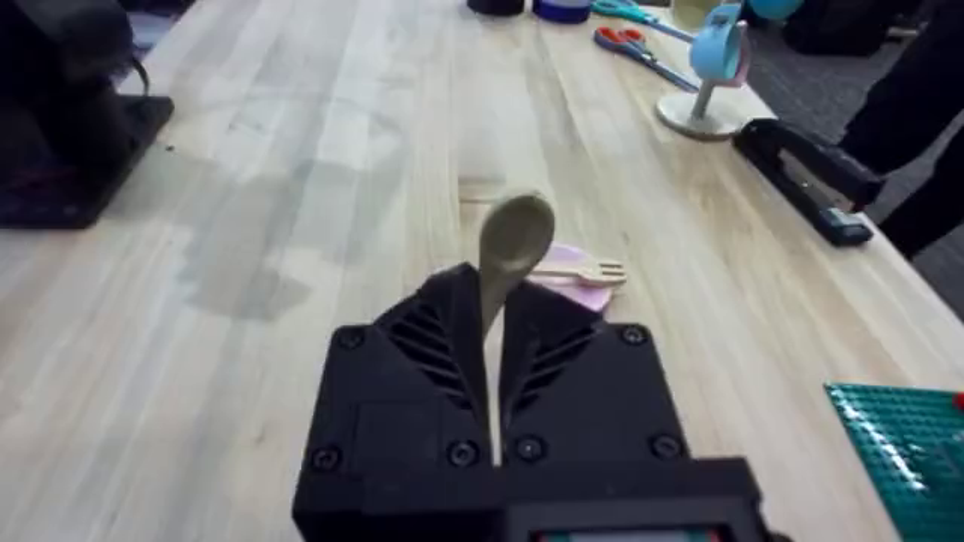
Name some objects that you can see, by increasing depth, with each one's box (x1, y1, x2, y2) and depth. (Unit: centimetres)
1. green building baseplate: [825, 384, 964, 542]; 35.5 cm
2. pink plate: [529, 242, 613, 312]; 41.5 cm
3. wooden fork: [532, 259, 627, 288]; 43.1 cm
4. black stapler: [734, 119, 883, 247]; 52.0 cm
5. blue cup: [690, 5, 741, 80]; 55.9 cm
6. white cup stand: [655, 80, 749, 140]; 65.7 cm
7. teal-handled scissors: [593, 27, 699, 92]; 81.3 cm

